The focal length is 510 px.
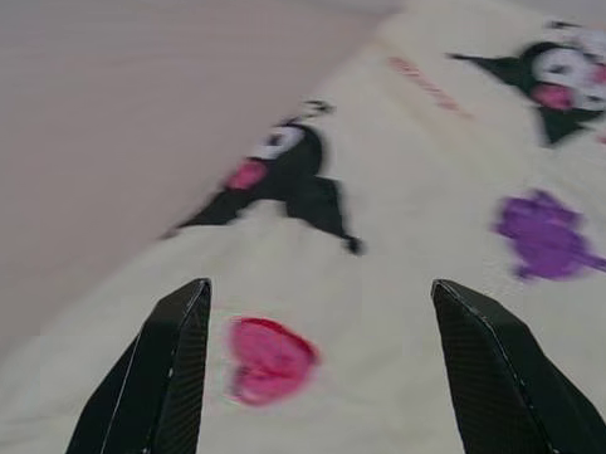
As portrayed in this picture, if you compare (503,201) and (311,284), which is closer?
(311,284)

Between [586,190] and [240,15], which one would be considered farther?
[240,15]

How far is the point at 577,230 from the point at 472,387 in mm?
492

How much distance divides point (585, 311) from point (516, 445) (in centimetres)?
43.6

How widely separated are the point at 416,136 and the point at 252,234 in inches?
9.69

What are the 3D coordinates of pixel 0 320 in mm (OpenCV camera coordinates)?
(-272, 84, 448)

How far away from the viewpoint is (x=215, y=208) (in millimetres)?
500

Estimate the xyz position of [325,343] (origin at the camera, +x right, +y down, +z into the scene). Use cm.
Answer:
(1.7, 9.1, 40.1)

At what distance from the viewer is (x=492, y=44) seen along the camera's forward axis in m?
0.75

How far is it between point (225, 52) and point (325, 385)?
60.5 centimetres

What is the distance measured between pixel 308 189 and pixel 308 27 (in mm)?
472

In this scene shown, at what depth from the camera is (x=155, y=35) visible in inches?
32.72

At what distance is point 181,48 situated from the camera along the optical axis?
0.81 m

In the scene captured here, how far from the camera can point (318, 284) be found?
0.44 meters

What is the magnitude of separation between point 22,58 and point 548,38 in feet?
2.60

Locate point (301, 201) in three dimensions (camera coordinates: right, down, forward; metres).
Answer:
(-0.002, -0.024, 0.503)

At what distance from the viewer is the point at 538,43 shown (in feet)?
2.42

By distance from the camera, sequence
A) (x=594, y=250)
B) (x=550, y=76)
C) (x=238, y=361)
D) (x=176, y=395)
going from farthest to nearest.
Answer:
(x=550, y=76) → (x=594, y=250) → (x=238, y=361) → (x=176, y=395)

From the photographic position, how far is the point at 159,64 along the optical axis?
2.593 feet

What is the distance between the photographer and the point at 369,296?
0.44 m

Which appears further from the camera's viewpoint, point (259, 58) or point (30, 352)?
point (259, 58)

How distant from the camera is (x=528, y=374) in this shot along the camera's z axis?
0.08 meters

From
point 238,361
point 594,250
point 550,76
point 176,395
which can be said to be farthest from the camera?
point 550,76
